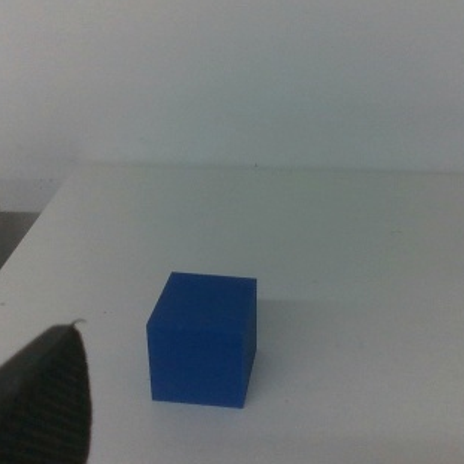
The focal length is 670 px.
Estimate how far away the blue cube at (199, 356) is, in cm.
36.1
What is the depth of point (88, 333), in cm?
42.1
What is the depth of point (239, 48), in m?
0.598
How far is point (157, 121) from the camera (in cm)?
63.3
